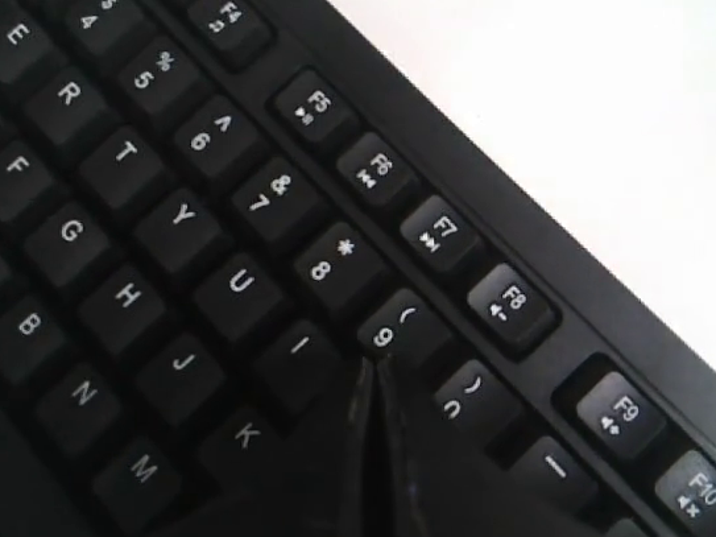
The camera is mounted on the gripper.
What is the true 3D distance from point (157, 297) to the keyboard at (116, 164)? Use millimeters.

30

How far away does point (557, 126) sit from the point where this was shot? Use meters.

0.159

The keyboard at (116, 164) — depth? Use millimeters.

139

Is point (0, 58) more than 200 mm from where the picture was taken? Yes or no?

no

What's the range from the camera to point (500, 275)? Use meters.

0.127

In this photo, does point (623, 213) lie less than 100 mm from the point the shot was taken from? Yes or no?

no

